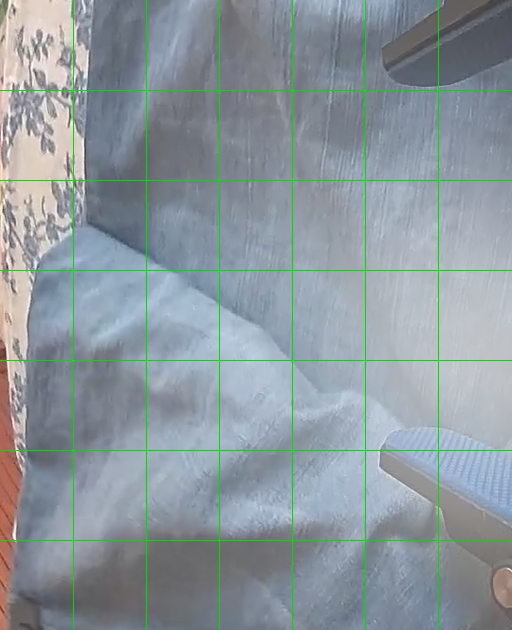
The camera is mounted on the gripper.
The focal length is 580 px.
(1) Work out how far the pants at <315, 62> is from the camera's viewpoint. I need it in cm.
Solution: 16.1
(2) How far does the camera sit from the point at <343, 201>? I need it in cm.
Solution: 17.2
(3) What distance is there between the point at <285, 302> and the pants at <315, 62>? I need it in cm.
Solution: 8.6
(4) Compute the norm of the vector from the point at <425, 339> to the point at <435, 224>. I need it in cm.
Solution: 3.4
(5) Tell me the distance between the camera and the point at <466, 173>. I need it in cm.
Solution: 14.8
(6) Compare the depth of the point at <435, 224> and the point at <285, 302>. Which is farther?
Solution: point at <285, 302>
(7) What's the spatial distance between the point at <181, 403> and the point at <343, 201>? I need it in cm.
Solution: 9.3
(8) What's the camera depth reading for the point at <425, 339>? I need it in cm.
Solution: 16.9
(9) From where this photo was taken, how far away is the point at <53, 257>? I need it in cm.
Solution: 25.6
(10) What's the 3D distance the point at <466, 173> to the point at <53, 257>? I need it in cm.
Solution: 18.5
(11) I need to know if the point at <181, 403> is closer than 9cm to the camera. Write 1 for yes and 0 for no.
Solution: 0
